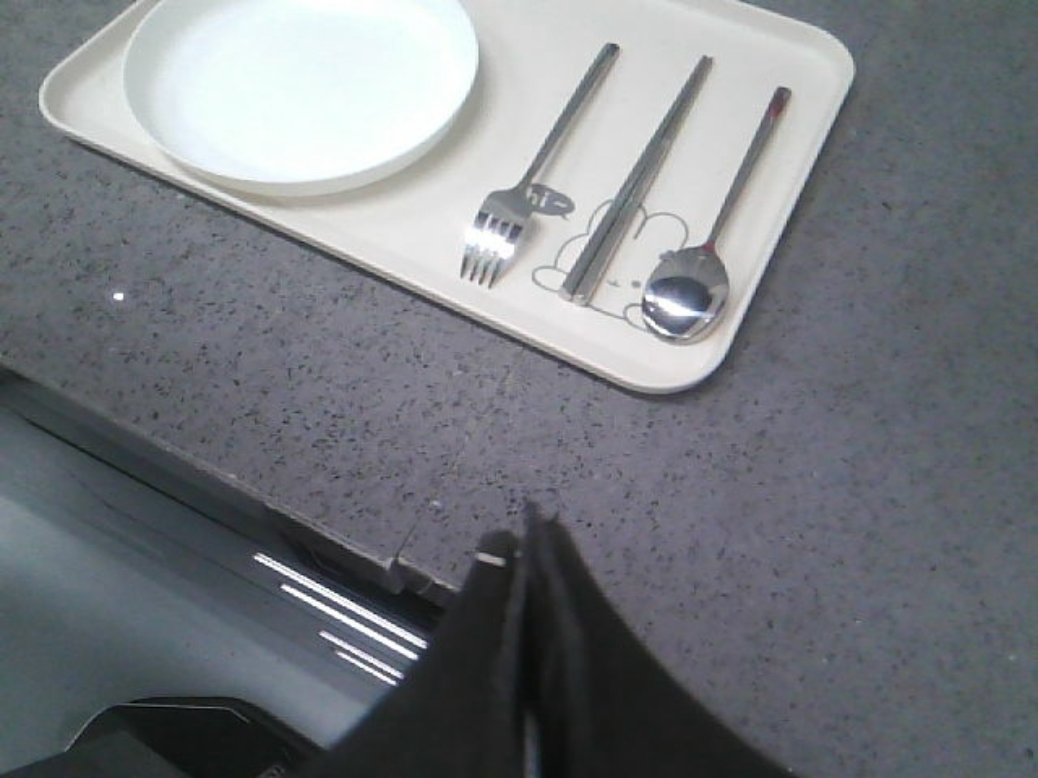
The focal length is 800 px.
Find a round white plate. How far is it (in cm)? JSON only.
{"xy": [271, 96], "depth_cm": 42.7}
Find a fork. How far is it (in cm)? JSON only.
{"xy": [503, 218], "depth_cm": 37.7}
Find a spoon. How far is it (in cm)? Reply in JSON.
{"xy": [686, 287], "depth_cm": 36.0}
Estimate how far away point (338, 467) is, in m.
0.327
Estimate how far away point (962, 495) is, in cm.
32.6
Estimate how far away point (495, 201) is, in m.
0.380
